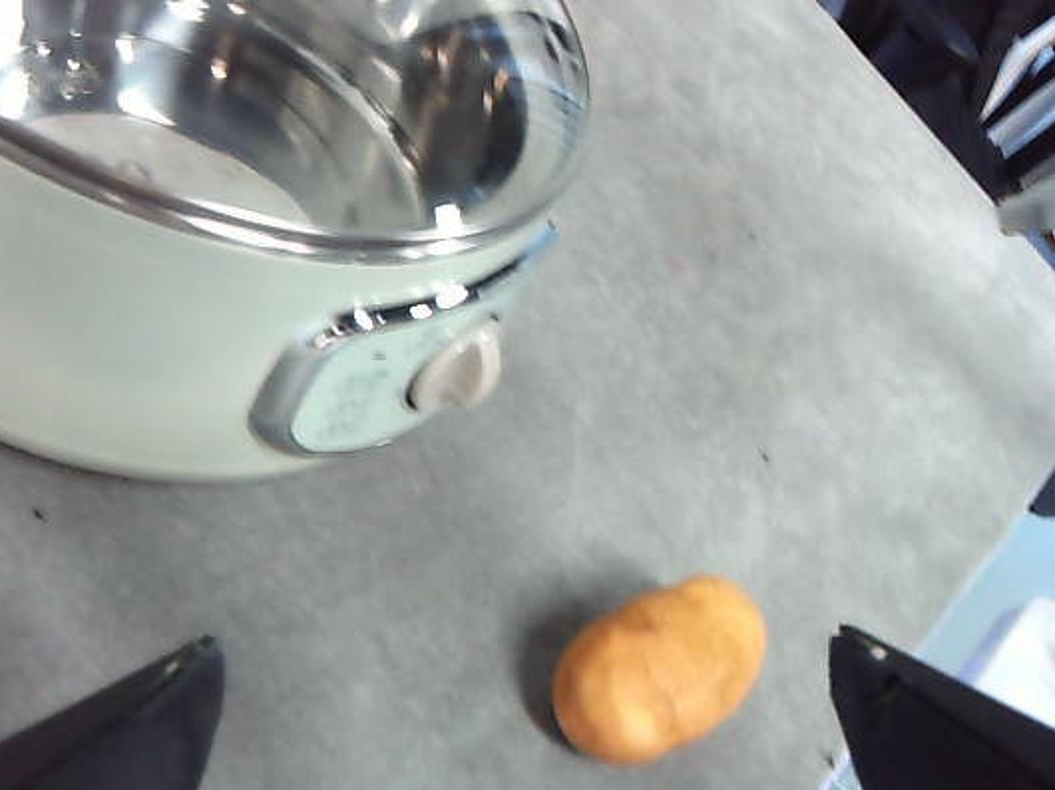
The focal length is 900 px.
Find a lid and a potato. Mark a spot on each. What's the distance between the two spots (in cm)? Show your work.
Lid: at (357, 128), depth ≈ 39.5 cm
Potato: at (661, 667), depth ≈ 33.2 cm
Difference across the image ≈ 25.4 cm
Depth difference = 39.5 - 33.2 = 6.3 cm
Distance = sqrt(difference across the image^2 + depth difference^2) = sqrt(25.4^2 + 6.3^2) = 26.2 cm
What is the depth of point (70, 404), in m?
0.259
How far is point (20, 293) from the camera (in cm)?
22.6
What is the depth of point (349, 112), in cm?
39.5
